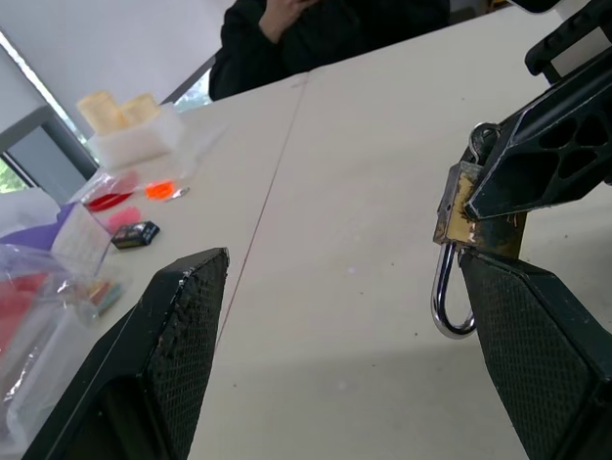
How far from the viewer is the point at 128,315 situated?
0.066 meters

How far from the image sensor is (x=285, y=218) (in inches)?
14.55

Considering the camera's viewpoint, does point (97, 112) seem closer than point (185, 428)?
No

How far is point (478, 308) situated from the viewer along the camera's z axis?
0.091 m

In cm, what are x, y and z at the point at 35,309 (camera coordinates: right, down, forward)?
(-19.9, 5.9, 28.2)

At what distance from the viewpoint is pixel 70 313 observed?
29.1 cm

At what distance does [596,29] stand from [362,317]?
18.6 centimetres

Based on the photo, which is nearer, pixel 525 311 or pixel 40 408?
pixel 525 311

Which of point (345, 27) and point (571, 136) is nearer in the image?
point (571, 136)

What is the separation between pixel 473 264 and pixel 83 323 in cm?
30.5

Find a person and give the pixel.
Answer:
(327, 35)

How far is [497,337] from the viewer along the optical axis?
0.270 ft

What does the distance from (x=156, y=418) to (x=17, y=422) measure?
0.255m

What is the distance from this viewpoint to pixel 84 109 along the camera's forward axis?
25.04 inches

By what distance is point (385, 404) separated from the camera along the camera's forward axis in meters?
0.199

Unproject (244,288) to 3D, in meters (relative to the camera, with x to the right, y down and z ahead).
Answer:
(-0.049, 0.047, 0.314)

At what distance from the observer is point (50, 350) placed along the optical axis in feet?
0.895
